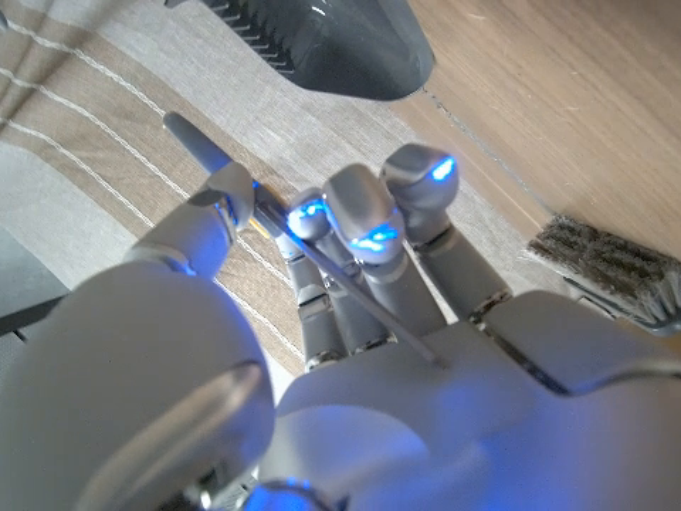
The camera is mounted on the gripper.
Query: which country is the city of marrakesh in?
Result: marrakesh is in morocco.
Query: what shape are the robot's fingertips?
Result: rounded, like smooth capsules
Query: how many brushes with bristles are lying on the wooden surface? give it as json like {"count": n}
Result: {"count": 1}
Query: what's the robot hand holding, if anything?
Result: it's holding a thin tool with a slim metal shaft and a dark handle.
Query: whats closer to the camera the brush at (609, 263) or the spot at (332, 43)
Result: The nearer one is the brush.
